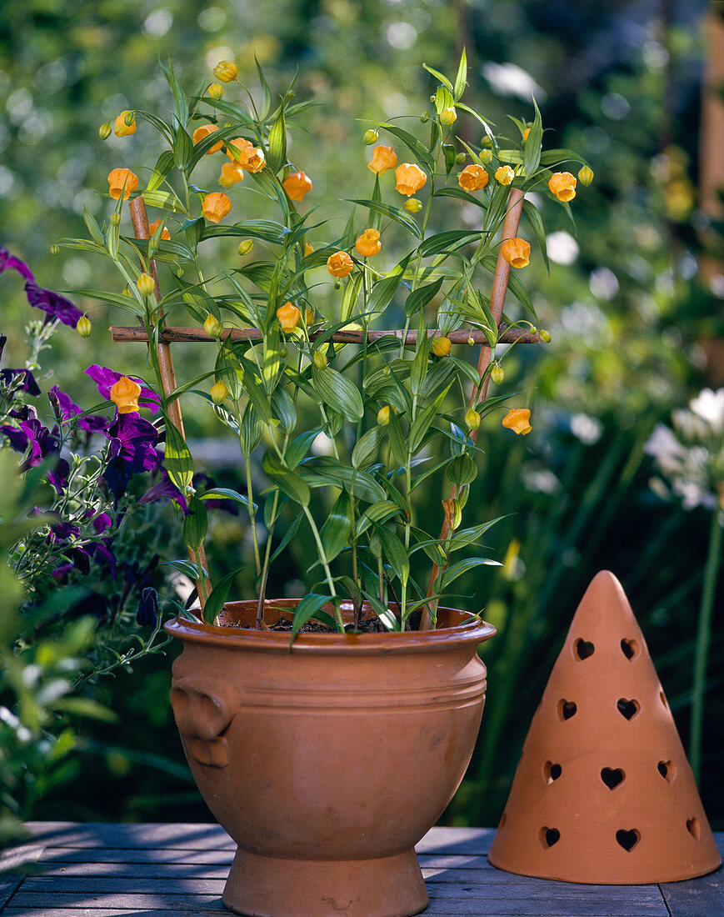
Would you say the pot rim at pixel (x=333, y=640) lies more than 2000 mm from where the camera is?

No

If I drew a straight line from the bamboo trellis at pixel (x=338, y=338) to the horizontal bamboo crosspiece at pixel (x=337, y=337), how long would it be? A rough figure will do.

3 mm

Depth to the bamboo stake at pixel (x=482, y=360), please. A rough figure will do.

1229 mm

Distance of the bamboo stake at pixel (x=482, y=360) relative to the sandersonia aurantiaca plant at pixel (x=337, y=329)? A rough figure will do.

148 mm

